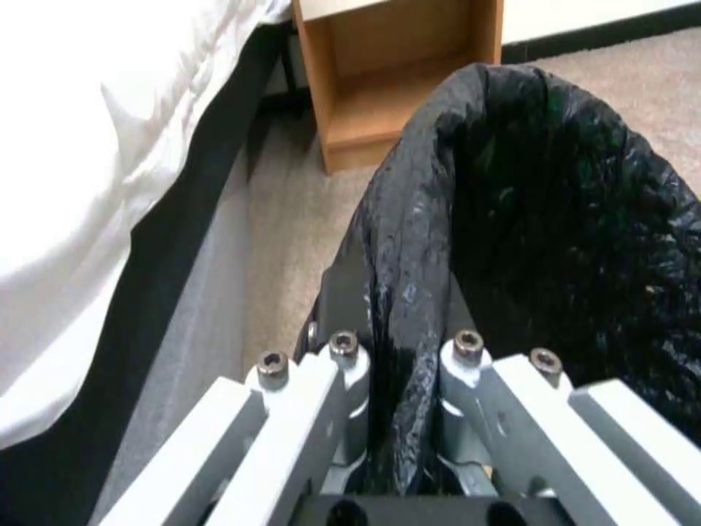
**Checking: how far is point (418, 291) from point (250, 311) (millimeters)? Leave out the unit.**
602

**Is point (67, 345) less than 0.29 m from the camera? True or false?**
True.

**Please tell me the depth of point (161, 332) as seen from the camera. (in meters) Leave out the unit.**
0.398

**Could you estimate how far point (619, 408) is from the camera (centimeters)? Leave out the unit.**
7.3

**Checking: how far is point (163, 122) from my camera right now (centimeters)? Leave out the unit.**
33.2

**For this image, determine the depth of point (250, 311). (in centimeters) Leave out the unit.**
67.0

